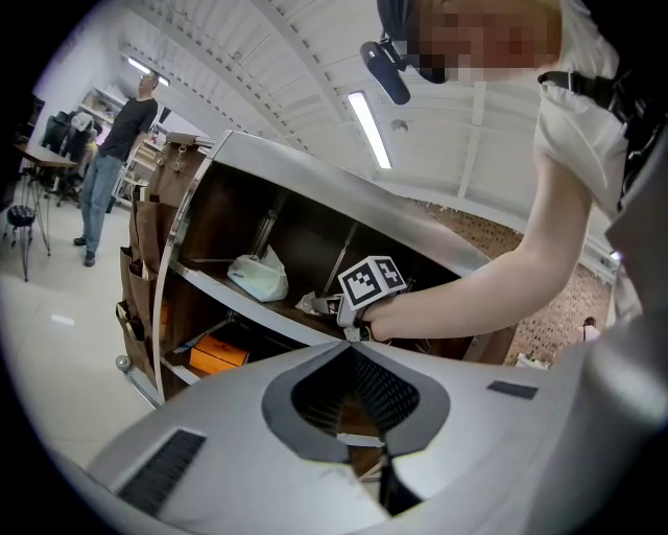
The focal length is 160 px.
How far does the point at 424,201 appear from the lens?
7.408 ft

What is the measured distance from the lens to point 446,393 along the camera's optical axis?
45mm

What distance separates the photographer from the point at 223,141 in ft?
0.76

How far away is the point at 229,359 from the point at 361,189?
516mm

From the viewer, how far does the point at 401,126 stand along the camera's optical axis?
1260 millimetres

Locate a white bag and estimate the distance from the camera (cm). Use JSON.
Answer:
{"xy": [259, 279], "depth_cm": 34.8}

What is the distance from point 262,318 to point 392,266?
0.873 feet

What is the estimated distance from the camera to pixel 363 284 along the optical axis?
23.6cm

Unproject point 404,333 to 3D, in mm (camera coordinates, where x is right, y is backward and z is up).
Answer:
(96, -216, -102)

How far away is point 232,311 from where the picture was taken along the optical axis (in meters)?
0.65

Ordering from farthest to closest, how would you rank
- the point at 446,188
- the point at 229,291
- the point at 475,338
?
the point at 446,188 > the point at 475,338 > the point at 229,291

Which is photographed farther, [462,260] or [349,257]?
[349,257]

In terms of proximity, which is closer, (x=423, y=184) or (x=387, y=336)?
(x=387, y=336)

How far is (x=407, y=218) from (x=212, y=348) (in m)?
0.57

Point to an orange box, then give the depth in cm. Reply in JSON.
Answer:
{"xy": [221, 354], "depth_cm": 33.4}

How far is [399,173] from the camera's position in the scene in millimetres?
2445

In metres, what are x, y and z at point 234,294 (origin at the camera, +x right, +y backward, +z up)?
(-0.216, -0.285, -0.059)

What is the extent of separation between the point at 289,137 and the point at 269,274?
3354 mm

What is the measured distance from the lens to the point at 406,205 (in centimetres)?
26.5
